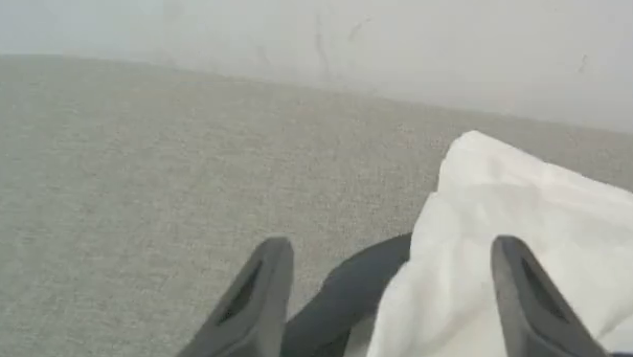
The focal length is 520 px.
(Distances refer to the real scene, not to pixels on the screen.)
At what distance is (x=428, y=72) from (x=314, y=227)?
32.2 centimetres

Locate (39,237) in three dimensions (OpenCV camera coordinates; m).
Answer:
(-0.121, 0.026, 0.251)

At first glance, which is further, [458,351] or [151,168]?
[151,168]

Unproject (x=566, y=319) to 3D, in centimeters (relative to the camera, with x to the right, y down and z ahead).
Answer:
(3.9, 2.3, 7.6)

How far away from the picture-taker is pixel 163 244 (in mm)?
245

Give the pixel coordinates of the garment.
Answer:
(610, 253)

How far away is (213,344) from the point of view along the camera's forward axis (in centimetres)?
8.0

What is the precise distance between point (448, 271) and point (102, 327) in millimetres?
138

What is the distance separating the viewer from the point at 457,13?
1.569 feet

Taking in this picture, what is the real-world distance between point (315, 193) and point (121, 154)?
0.11 metres

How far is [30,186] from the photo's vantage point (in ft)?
0.92

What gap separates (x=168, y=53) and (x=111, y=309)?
39.9 centimetres

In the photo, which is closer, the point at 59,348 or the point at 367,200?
the point at 59,348

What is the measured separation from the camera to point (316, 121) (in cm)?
34.2

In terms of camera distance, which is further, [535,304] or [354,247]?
[354,247]

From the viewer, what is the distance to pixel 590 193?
26.5 centimetres

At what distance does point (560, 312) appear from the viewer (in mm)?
78

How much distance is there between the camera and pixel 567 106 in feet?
1.69
